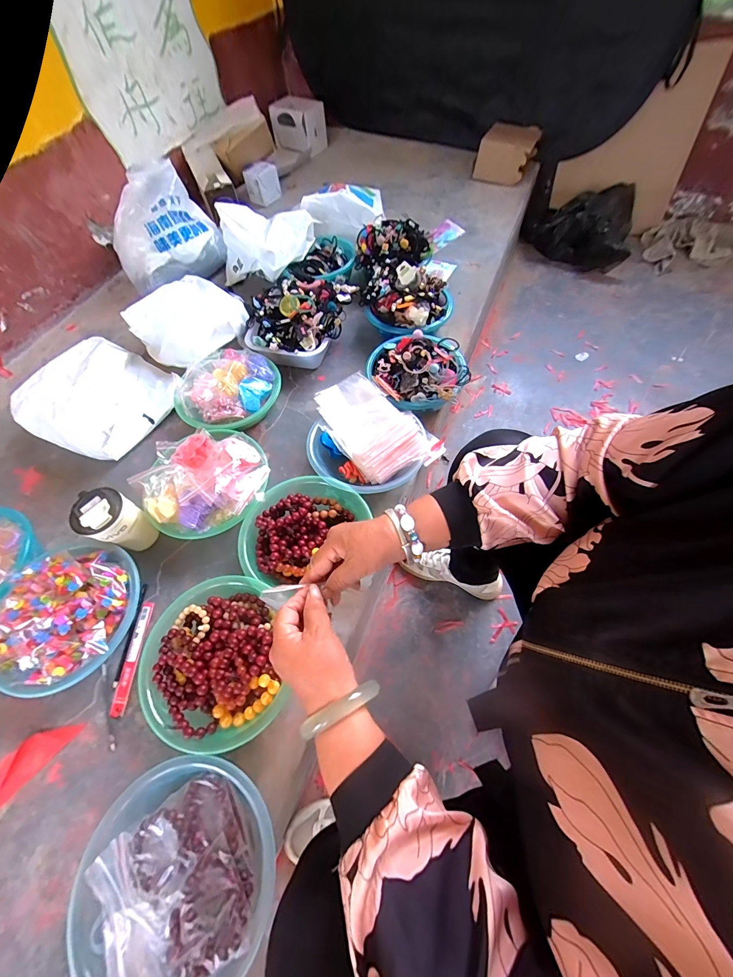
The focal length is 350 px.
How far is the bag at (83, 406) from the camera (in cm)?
83.0
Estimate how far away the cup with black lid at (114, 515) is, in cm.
64.4
